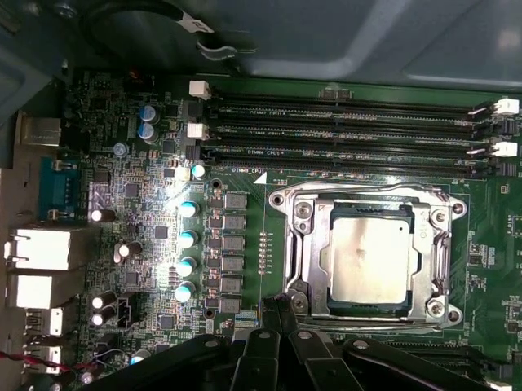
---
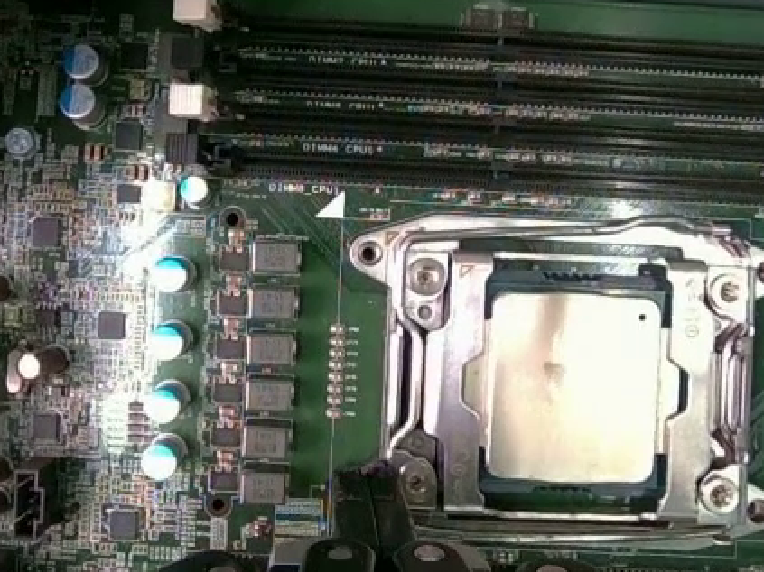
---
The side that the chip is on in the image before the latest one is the left.
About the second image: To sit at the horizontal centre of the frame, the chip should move right.
